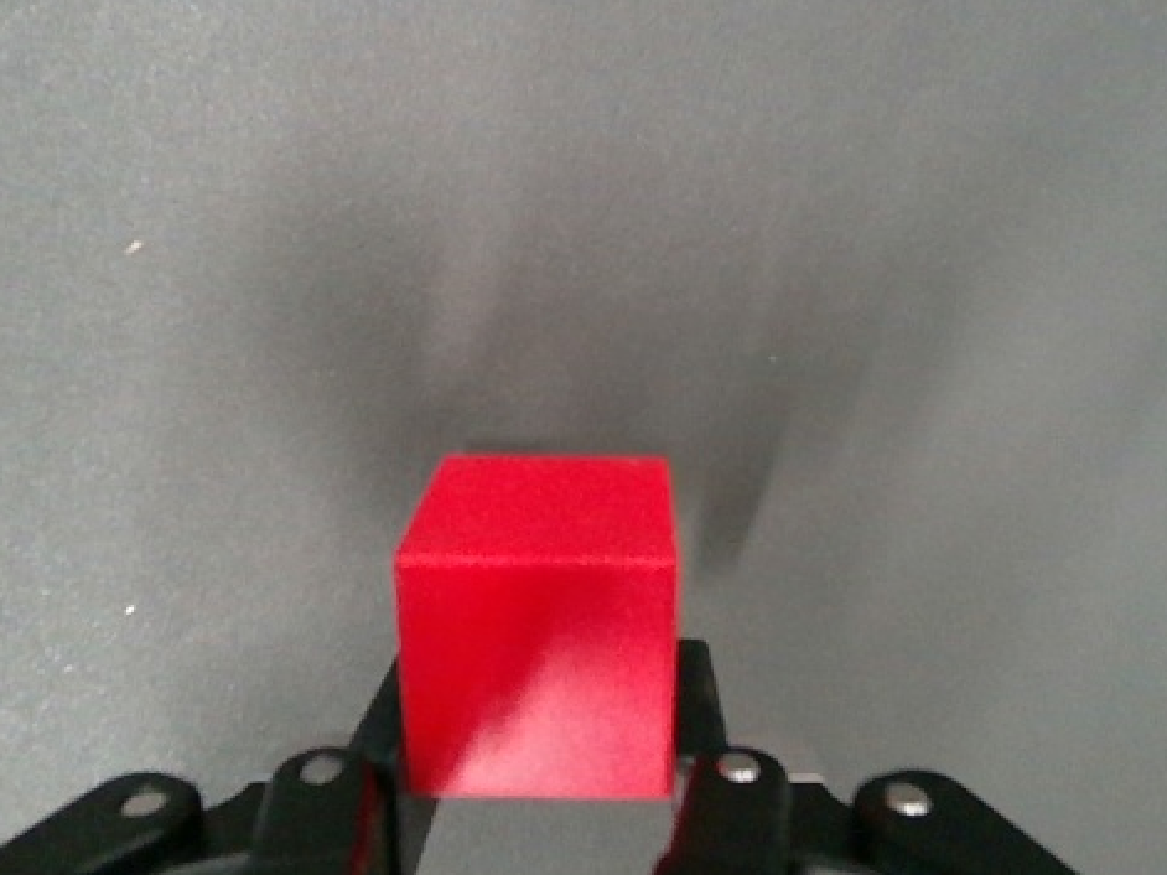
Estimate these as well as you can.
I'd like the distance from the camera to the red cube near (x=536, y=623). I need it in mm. 123
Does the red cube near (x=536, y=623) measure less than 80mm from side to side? Yep.
